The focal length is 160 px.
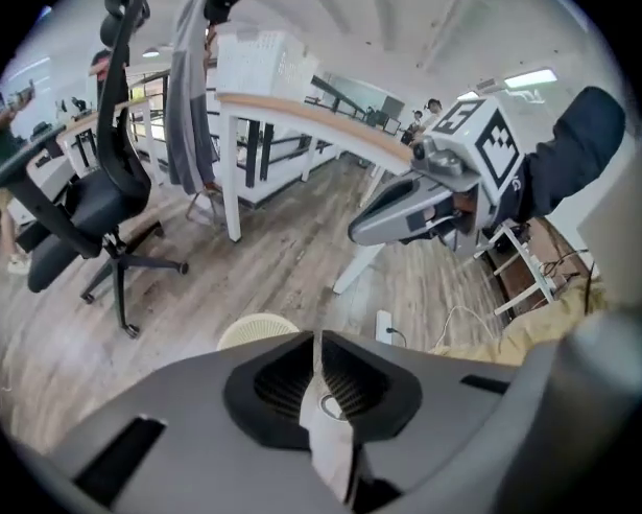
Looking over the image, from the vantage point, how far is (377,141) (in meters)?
0.352

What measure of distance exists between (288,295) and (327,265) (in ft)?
1.054

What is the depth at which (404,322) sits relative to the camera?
89.5 cm

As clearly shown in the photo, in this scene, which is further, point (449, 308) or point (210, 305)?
point (449, 308)

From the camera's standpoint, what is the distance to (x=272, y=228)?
3.437ft

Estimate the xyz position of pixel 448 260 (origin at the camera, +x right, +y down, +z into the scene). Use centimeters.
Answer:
(156.4, 4.7, 163.1)

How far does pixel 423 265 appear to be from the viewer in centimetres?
135.5

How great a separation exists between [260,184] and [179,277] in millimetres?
926

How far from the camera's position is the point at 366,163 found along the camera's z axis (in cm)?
276.4

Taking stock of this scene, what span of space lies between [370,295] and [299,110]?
0.964 metres

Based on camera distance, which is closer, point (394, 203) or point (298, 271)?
point (394, 203)

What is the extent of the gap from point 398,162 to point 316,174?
1.702m

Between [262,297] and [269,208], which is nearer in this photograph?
[262,297]

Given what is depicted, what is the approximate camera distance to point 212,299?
643mm

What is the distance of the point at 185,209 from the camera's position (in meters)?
0.894

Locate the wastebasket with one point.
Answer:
(258, 329)

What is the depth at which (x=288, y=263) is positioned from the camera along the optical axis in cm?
91.3

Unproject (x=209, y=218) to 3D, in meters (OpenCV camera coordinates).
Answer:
(-0.763, -0.261, 0.919)
